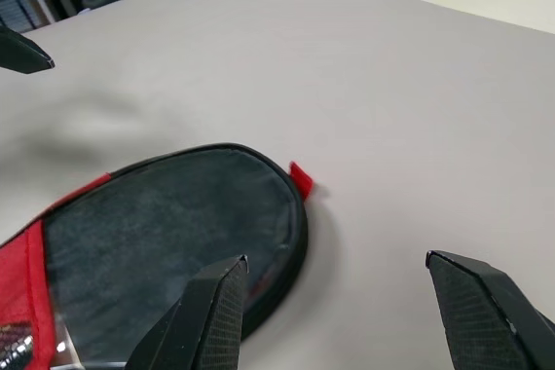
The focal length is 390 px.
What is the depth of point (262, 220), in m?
0.234
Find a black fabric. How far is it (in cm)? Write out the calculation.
Location: (125, 247)
Opposite edges: (51, 297), (294, 195)
Size in the image = √((294 - 51)² + (297 - 195)²) = 264 px
Actual size ≈ 15.4 cm
Depth = focal length × actual size / size in the image = 390 × 15.4 / 264 = 22.8 cm
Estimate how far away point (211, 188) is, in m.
0.260
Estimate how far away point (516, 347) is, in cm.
6.3
